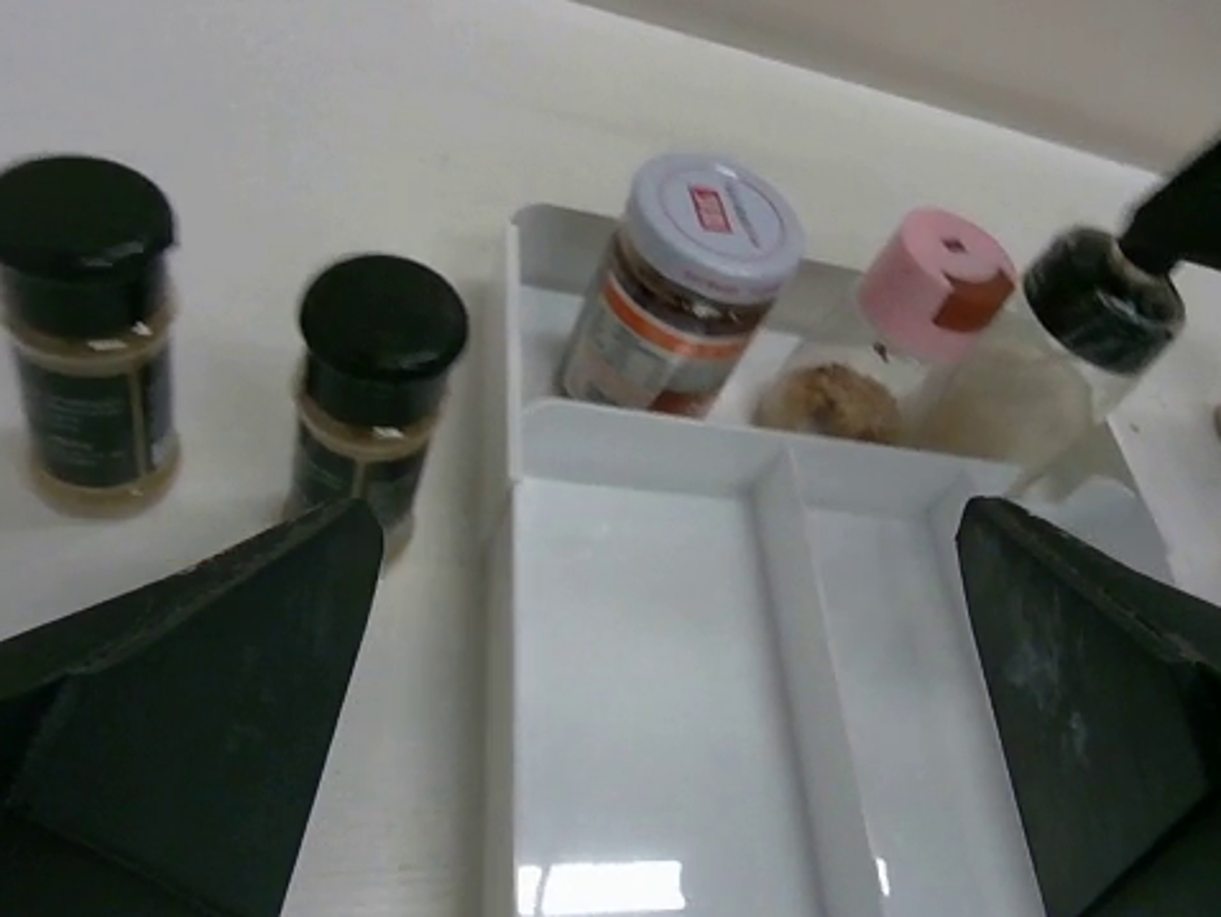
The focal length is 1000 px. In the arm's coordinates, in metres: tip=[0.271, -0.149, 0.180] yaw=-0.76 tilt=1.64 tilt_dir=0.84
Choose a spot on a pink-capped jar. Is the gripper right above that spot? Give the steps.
Pink-capped jar: pixel (864, 376)
Going straight down, the gripper lands at: (439, 881)
Gap right in the image ≈ 0.113 m
Gap up in the image ≈ 0.170 m
Image right, in the arm's axes = (cos(yaw), sin(yaw)) = (cos(-0.76), sin(-0.76)) = (0.725, -0.689)
Image up, in the arm's axes = (-sin(yaw), cos(yaw)) = (0.689, 0.725)
Move = gap right × image right + gap up × image up = 0.113 × (0.725, -0.689) + 0.170 × (0.689, 0.725) = (0.199, 0.045) m
Target = tip + move = (0.271, -0.149) + (0.199, 0.045) = (0.470, -0.104) m
Length of the move = √(0.199² + 0.045²) = 0.204 m
Lined up (within 0.02 m)? 0.204 ≥ 0.02, so no
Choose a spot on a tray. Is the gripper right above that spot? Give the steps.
Tray: pixel (752, 805)
Going straight down, the gripper lands at: (439, 881)
Gap right in the image ≈ 0.090 m
Gap up in the image ≈ 0.033 m
Image right, in the arm's axes = (cos(yaw), sin(yaw)) = (cos(-0.76), sin(-0.76)) = (0.725, -0.689)
Image up, in the arm's axes = (-sin(yaw), cos(yaw)) = (0.689, 0.725)
Move = gap right × image right + gap up × image up = 0.090 × (0.725, -0.689) + 0.033 × (0.689, 0.725) = (0.088, -0.038) m
Target = tip + move = (0.271, -0.149) + (0.088, -0.038) = (0.359, -0.187) m
Length of the move = √(0.088² + (-0.038)²) = 0.096 m
Lined up (within 0.02 m)? 0.096 ≥ 0.02, so no
